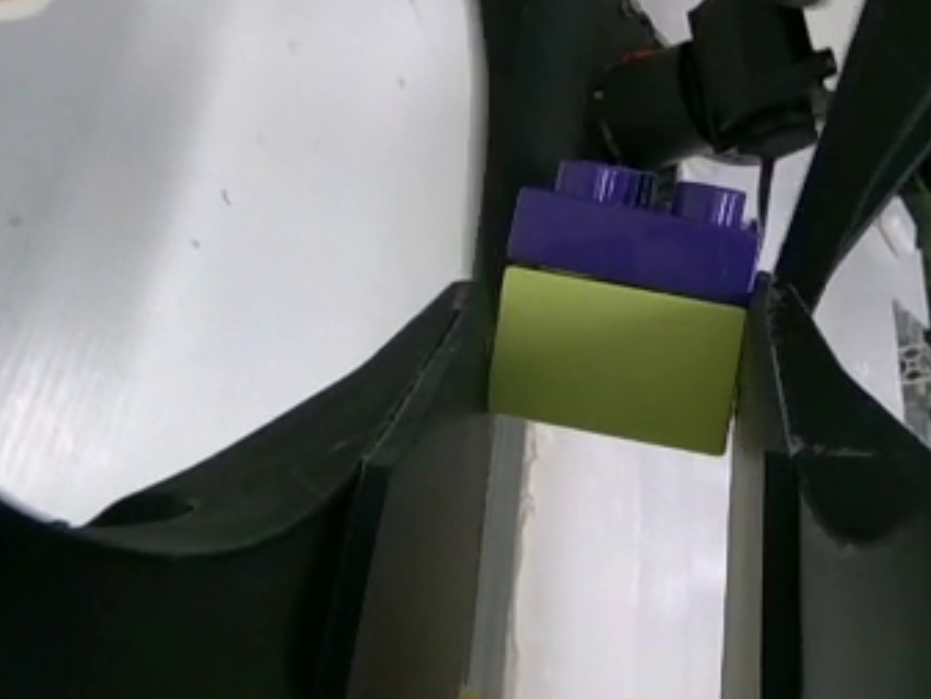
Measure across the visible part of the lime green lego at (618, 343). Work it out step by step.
Real size ≈ 1.9 cm
Opposite edges: (602, 432), (629, 288)
Size in the image = √((629 - 602)² + (432 - 288)²) = 147 px
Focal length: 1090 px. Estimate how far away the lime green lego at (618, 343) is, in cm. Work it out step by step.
Distance = focal length × real size / size in the image = 1090 × 1.9 / 147 = 14.1 cm
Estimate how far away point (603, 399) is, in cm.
13.9
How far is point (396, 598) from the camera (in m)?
0.098
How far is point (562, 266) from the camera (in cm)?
14.0
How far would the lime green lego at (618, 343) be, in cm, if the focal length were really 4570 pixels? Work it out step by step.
Distance = focal length × real size / size in the image = 4570 × 1.9 / 147 = 59.1 cm
